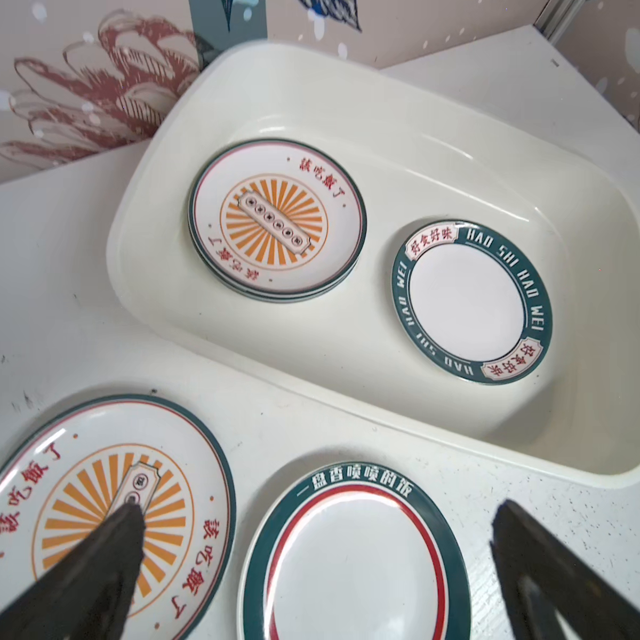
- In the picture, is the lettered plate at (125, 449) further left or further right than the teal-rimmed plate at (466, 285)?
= left
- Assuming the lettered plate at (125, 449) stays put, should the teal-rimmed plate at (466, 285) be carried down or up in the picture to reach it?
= down
